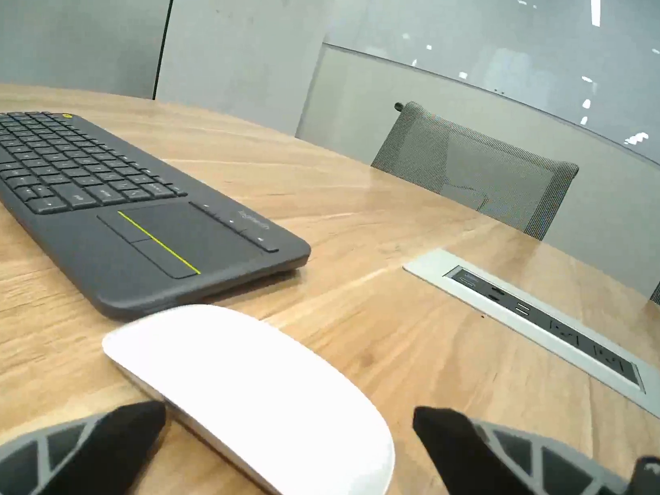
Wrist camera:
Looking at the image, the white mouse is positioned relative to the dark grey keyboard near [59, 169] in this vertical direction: down.
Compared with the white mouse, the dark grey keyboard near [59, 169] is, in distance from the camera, farther.
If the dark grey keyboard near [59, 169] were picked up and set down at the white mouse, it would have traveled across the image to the right.
